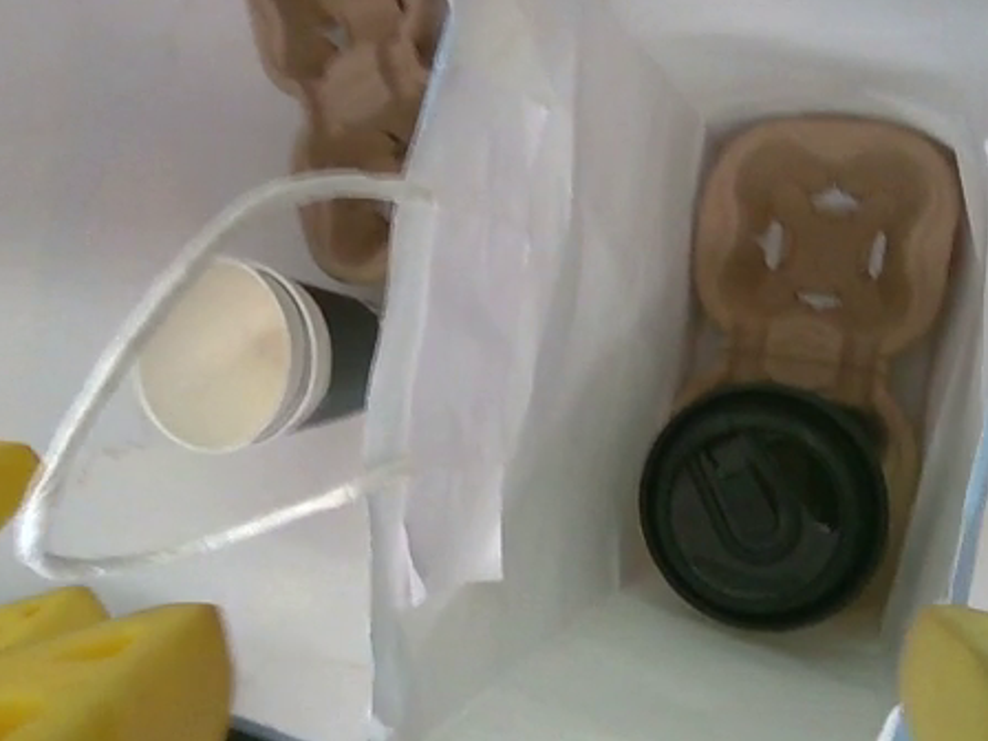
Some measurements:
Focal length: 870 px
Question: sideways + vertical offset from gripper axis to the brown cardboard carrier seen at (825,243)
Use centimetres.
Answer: In the gripper frame, pointing the fingers straight at the brown cardboard carrier seen at (825,243) calls for a shift of 12.2 centimetres right and 7.0 centimetres down.

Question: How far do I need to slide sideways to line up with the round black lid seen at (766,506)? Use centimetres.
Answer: Best guess: 7.0 centimetres right.

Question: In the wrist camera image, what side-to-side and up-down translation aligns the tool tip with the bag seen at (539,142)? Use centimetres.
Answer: Correction is 0.8 centimetres left and 1.2 centimetres up.

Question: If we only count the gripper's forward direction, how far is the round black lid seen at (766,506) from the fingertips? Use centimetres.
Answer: The round black lid seen at (766,506): 17.5 centimetres.

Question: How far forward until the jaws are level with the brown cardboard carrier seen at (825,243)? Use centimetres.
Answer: 31.5 centimetres from the fingertips.

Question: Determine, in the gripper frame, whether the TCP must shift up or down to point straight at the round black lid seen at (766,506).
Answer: In the tool frame, pointing straight at the round black lid seen at (766,506) requires the gripper to move down.

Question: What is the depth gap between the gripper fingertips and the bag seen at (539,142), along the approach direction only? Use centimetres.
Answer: The bag seen at (539,142) is 17.3 centimetres ahead.

